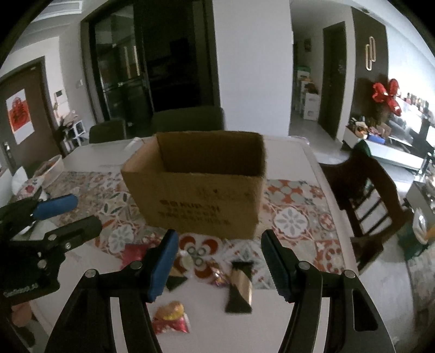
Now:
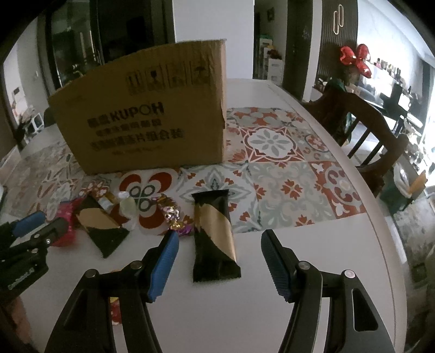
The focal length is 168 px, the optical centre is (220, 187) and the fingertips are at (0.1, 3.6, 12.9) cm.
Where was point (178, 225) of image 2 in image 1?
[221, 281]
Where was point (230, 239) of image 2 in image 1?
[249, 292]
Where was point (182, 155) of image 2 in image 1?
[227, 232]
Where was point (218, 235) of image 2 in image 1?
[243, 289]
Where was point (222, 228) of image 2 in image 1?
[246, 285]
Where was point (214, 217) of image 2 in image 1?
[242, 278]
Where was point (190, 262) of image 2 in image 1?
[225, 301]
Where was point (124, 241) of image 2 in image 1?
[184, 284]
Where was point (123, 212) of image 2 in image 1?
[183, 265]
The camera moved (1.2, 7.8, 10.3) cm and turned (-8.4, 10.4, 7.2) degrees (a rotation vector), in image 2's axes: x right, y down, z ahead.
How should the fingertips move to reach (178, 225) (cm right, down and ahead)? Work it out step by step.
Match in image 1: (221, 281)
Lens distortion: too large to triangulate
Estimated depth ~ 15.0 cm
Right of the camera ~ -3.9 cm
Down from the camera ~ 3.6 cm
From the fingertips = (right, down, depth) - fingertips = (-3.9, 3.6, 15.0) - (0.1, 3.6, 12.9) = (-4.0, 0.0, 2.1) cm
Between the fingers? no
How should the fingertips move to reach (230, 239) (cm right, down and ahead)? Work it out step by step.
Match in image 1: (249, 292)
Lens distortion: too large to triangulate
Estimated depth ~ 14.3 cm
Right of the camera ~ 0.9 cm
Down from the camera ~ 4.6 cm
From the fingertips = (right, down, depth) - fingertips = (0.9, 4.6, 14.3) - (0.1, 3.6, 12.9) = (0.8, 1.0, 1.4) cm
Between the fingers? maybe
